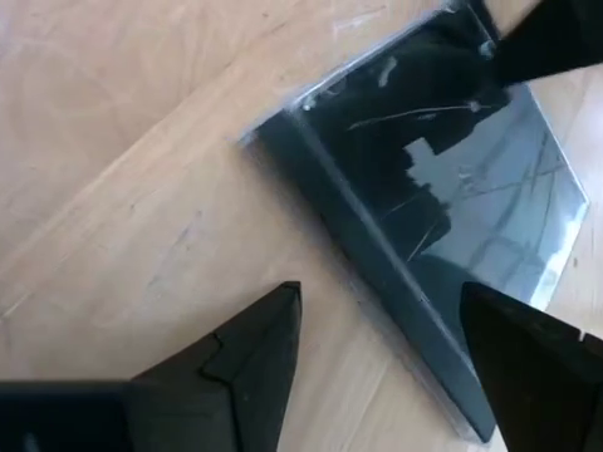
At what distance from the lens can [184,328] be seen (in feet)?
0.291

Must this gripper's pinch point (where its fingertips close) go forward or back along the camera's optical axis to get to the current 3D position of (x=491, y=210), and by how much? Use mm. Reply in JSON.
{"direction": "forward", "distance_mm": 43}

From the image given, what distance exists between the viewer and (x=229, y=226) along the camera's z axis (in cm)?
9.7

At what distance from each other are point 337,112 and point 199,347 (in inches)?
3.00

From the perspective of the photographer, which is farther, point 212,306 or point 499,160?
point 499,160

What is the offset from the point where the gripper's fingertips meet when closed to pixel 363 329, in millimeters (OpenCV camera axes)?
(-4, 9, 5)

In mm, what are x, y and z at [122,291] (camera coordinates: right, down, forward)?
(-35, 13, 84)

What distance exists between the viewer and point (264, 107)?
0.107 metres

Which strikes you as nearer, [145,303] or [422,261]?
[145,303]

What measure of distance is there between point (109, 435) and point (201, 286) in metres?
0.054

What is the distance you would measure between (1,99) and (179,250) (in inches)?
1.62

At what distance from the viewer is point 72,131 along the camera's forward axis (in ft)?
0.276

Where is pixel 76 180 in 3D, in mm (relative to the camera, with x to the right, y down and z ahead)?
(-43, -9, 83)

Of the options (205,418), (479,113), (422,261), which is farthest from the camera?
(479,113)

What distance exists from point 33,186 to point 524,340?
9.5 cm

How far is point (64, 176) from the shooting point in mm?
82

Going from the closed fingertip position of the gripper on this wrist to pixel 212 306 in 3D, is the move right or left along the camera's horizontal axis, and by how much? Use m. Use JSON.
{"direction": "left", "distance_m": 0.041}

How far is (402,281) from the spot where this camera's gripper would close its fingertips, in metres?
0.016

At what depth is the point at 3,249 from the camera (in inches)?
2.99

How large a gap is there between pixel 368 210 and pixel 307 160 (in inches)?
0.93

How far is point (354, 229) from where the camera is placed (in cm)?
11.4

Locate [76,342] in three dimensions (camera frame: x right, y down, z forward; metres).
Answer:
(-0.041, 0.021, 0.079)

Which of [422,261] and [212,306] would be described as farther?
[422,261]

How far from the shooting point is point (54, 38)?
85mm

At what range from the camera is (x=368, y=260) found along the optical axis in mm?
116

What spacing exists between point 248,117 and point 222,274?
3.9 centimetres

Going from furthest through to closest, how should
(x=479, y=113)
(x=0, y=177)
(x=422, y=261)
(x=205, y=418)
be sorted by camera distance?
(x=479, y=113)
(x=422, y=261)
(x=0, y=177)
(x=205, y=418)
